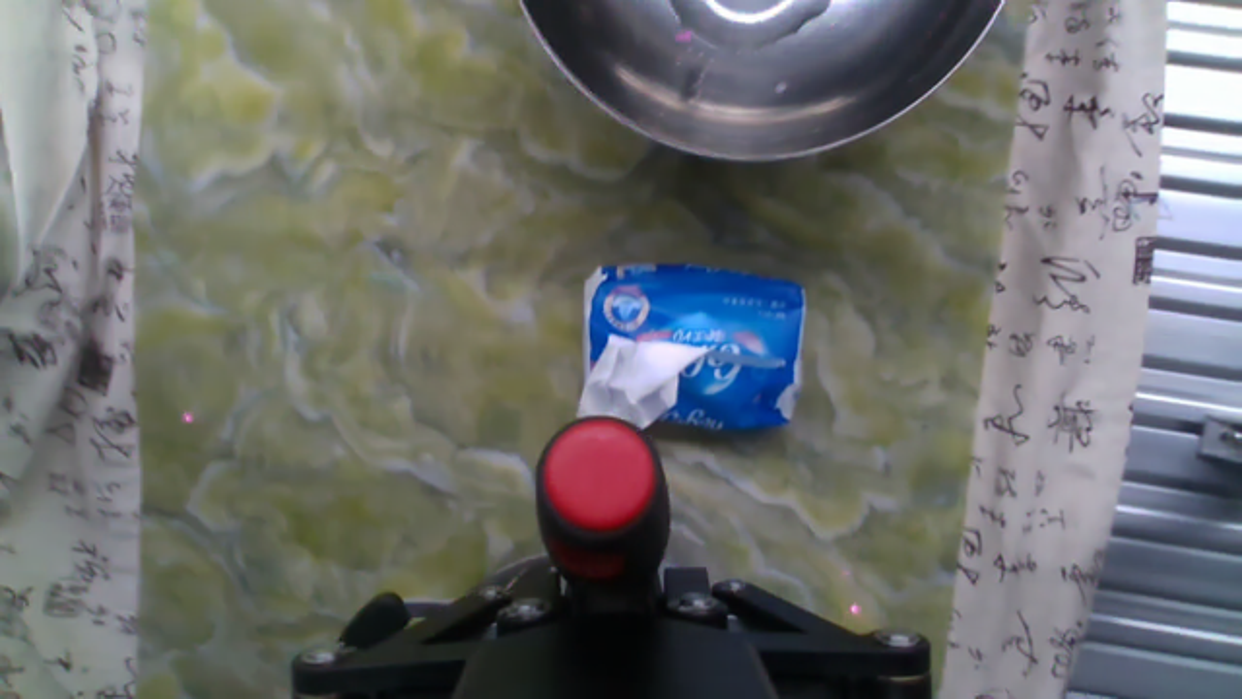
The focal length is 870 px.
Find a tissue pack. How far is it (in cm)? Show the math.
Location: (726, 311)
Endpoints: (688, 424), (696, 267)
Size in pixels = sqrt((696 - 688)^2 + (424 - 267)^2) = 157 px
Physical size ≈ 10.7 cm
Depth = focal length * physical size / size in pixels = 870 * 10.7 / 157 = 59.3 cm
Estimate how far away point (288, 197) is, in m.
0.630
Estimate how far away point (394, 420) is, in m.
0.642
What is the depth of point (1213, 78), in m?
0.574
